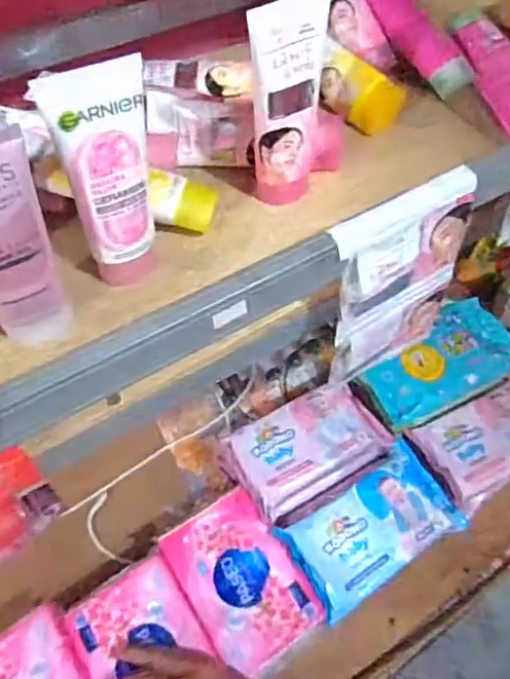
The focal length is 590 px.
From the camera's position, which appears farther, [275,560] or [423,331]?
[275,560]

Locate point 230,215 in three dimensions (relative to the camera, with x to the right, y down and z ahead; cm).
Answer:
(-1.9, -9.7, 45.2)

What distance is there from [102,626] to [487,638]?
104.0cm

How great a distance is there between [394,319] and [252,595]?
13.62 inches

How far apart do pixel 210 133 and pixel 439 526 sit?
468 mm

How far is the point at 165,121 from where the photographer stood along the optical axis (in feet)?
1.50

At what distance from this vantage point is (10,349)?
386mm

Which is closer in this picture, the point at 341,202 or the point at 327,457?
the point at 341,202

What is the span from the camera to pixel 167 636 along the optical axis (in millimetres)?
603

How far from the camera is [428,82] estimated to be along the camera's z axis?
51.3cm

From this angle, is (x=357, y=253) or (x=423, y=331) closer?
(x=357, y=253)

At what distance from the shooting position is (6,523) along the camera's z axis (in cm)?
36.0

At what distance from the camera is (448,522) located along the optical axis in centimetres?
65.0

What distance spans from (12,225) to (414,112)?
0.36 metres

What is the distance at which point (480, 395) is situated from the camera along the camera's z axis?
699 mm

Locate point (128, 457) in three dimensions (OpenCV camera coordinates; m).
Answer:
(-0.179, 0.164, 0.850)

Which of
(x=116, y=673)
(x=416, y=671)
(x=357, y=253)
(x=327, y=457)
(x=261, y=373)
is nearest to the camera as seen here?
(x=357, y=253)

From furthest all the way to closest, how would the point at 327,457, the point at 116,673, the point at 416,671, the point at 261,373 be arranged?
the point at 416,671 → the point at 261,373 → the point at 327,457 → the point at 116,673

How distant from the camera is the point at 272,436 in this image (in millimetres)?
687

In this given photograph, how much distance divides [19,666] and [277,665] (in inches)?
9.61

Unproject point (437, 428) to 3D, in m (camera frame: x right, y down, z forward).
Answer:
(0.211, 0.101, 0.694)

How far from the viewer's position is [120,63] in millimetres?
304

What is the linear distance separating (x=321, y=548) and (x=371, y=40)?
49.8 cm
